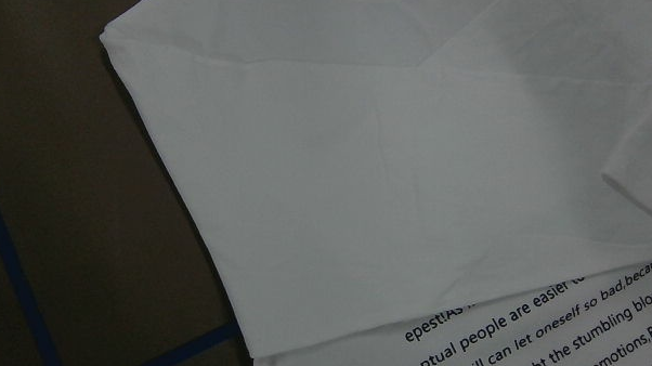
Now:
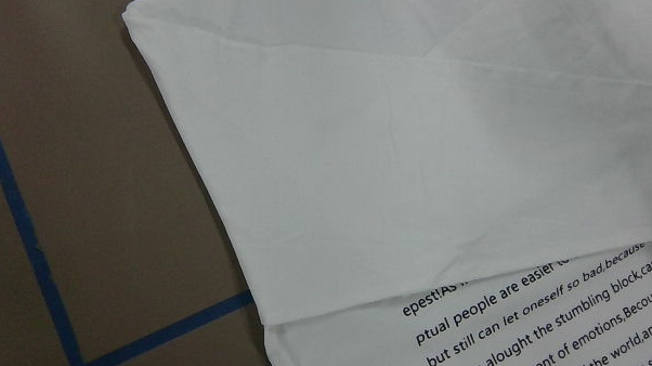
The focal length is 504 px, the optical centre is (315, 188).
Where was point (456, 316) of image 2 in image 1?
[463, 341]
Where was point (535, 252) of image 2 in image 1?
[547, 269]
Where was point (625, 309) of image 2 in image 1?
[650, 328]
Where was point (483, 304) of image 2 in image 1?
[492, 328]
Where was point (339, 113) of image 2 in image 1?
[331, 127]
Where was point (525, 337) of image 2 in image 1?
[540, 361]
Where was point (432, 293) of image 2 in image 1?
[436, 317]
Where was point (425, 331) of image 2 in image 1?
[429, 358]
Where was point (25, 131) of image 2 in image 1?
[3, 159]
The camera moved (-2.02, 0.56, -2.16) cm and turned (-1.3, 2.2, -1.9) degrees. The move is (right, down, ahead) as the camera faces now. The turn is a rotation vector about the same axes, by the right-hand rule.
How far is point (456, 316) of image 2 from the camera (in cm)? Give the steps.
In image 1: (463, 341)
Lens distortion: small
With the camera's turn undone = (463, 341) rotated by (1.3, -2.2, 1.9) degrees = (436, 332)
Shift in x = 436 - 456 = -20 px
Pixels from centre = 436 - 315 = 121 px
Depth = (focal length · move right - pixels from centre · move ahead) / shift = (504 · (-2.02) - 121 · (-2.16)) / (-20) = (-1018.08 - (-261.36)) / (-20) = -756.72 / (-20) = 37.8 cm
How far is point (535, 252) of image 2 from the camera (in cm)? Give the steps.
In image 1: (547, 269)
Lens distortion: small
With the camera's turn undone = (547, 269) rotated by (1.3, -2.2, 1.9) degrees = (521, 263)
Shift in x = 521 - 535 = -14 px
Pixels from centre = 521 - 315 = 206 px
Depth = (focal length · move right - pixels from centre · move ahead) / shift = (504 · (-2.02) - 206 · (-2.16)) / (-14) = (-1018.08 - (-444.96)) / (-14) = -573.12 / (-14) = 40.9 cm
